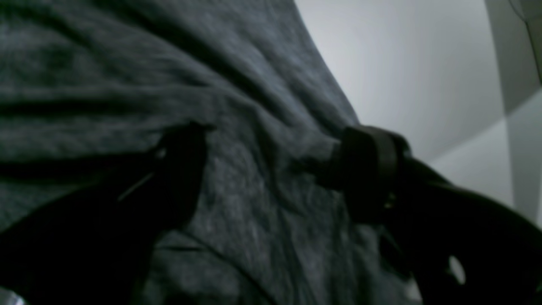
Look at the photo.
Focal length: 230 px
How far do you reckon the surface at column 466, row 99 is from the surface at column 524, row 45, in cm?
Approx. 15.1 centimeters.
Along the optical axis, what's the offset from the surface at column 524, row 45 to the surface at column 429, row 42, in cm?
Approx. -6.8 centimeters.
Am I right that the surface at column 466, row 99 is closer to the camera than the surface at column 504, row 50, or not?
Yep.
